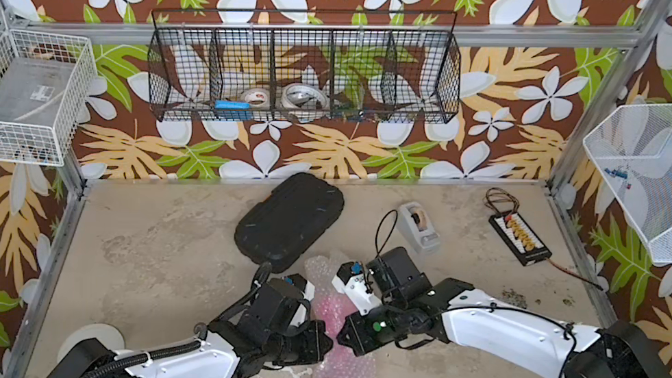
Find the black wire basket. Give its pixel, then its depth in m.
(215, 65), 0.983 m
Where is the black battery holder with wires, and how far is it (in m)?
(502, 207), 1.152 m
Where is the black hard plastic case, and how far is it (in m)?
(278, 225), 1.104 m
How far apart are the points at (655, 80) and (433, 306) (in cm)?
68.9
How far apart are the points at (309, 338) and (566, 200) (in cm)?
84.0
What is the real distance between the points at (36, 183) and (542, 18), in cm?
108.3
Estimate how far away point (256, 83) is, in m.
1.015
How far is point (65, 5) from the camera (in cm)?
92.4
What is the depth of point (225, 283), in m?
1.047
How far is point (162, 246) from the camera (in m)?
1.117
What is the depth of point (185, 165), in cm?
124.7
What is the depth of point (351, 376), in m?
0.839
